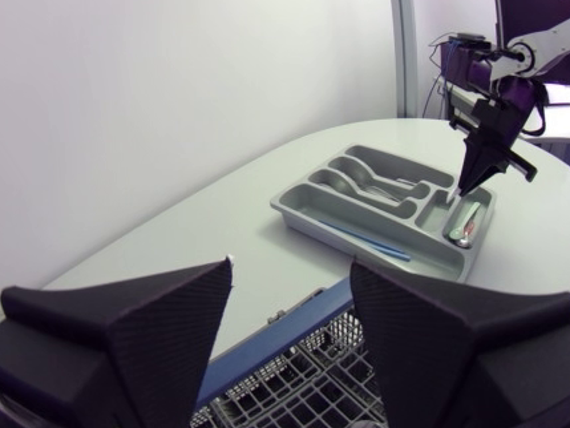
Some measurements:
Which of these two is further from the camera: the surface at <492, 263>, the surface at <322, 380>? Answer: Looks like the surface at <492, 263>.
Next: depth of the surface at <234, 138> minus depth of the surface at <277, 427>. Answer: About 591 mm.
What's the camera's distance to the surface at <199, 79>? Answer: About 649 mm from the camera.
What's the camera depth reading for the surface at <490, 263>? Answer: 404 mm from the camera.
